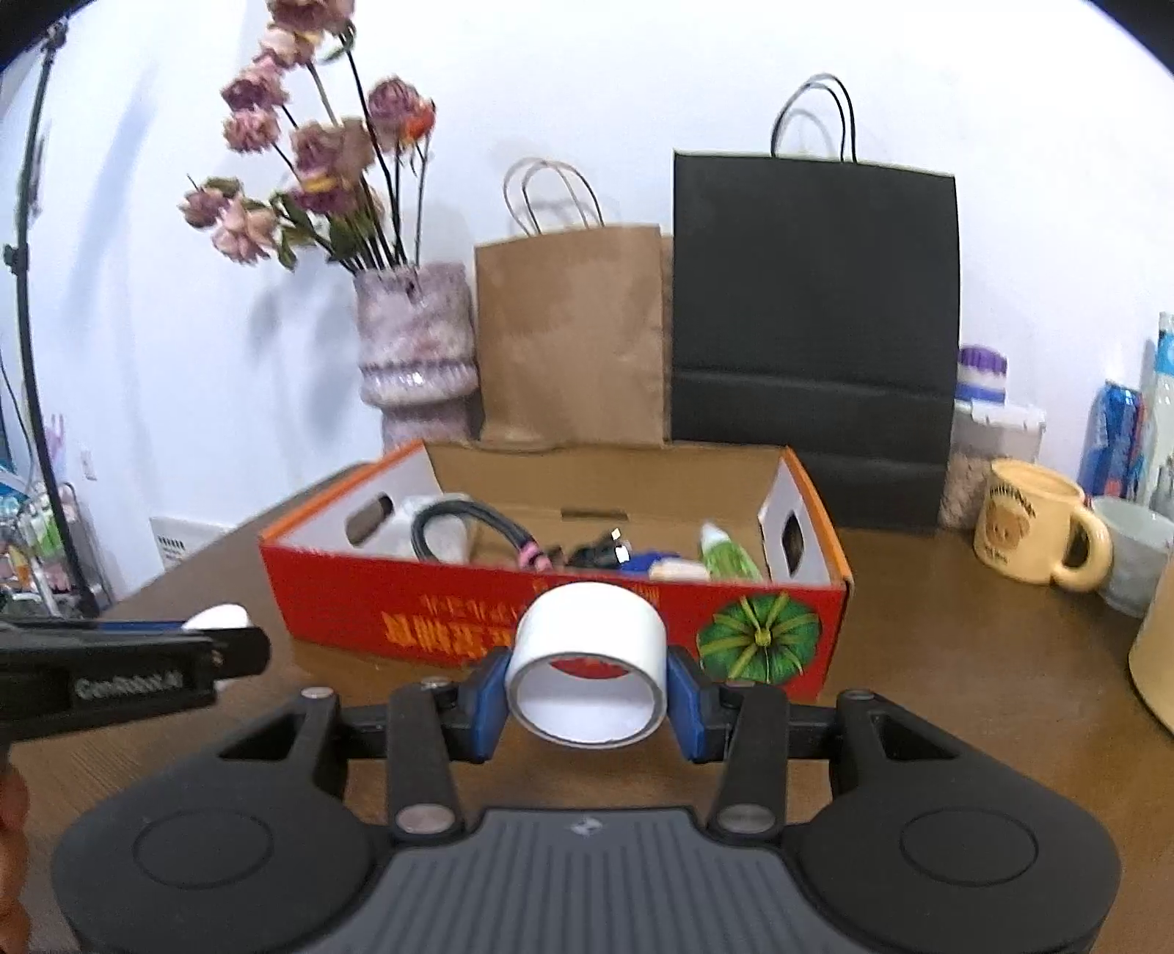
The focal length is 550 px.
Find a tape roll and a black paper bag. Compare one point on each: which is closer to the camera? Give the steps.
Tape roll: pixel (577, 621), depth ≈ 12.8 cm
Black paper bag: pixel (813, 273), depth ≈ 38.8 cm
Depths: 12.8 < 38.8
Closer: tape roll
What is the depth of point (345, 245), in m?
0.485
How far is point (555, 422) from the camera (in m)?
0.549
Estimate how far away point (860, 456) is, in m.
0.430
